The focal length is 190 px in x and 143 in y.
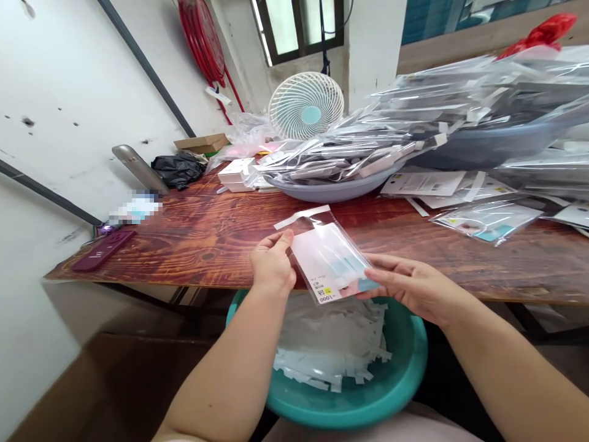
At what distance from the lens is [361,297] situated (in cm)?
25.9

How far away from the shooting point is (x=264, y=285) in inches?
9.96

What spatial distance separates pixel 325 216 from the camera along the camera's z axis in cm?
31.4

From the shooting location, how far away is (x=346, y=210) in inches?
18.41

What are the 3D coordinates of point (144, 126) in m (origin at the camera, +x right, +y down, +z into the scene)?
(-0.648, -0.538, 0.778)

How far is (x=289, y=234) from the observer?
31.3cm

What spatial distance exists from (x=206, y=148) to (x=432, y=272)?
1024 mm

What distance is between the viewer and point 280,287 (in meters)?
0.259

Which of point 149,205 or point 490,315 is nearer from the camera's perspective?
point 490,315

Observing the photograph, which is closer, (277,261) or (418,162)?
(277,261)

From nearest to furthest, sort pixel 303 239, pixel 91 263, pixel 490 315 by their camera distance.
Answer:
pixel 490 315 < pixel 303 239 < pixel 91 263

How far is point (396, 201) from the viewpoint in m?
0.461

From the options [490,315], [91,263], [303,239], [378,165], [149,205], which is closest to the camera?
[490,315]

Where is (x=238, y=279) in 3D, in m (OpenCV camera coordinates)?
(-0.104, 0.145, 0.350)

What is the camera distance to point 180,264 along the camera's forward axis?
0.409 meters

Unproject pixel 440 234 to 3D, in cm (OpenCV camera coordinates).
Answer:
(26.1, 3.2, 36.7)

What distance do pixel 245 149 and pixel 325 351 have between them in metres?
0.965

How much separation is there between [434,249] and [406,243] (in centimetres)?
3.9

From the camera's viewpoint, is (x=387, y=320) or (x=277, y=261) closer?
(x=277, y=261)

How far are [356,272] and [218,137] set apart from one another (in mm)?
981

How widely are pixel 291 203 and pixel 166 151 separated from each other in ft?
2.615

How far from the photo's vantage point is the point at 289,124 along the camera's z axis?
1.813 ft

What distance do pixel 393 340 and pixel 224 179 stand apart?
0.660 meters
